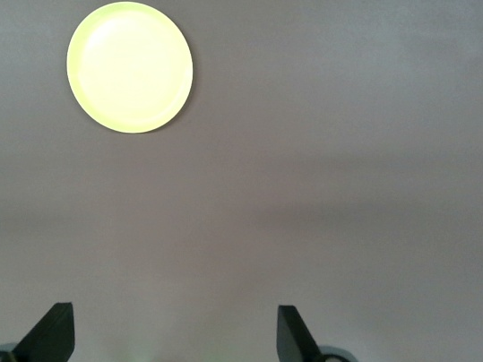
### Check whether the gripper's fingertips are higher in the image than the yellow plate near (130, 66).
no

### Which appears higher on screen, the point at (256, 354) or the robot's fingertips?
the robot's fingertips

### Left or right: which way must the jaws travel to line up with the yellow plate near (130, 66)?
left

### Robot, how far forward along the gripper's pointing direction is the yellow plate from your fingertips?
15.1 inches

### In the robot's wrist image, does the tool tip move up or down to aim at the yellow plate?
up

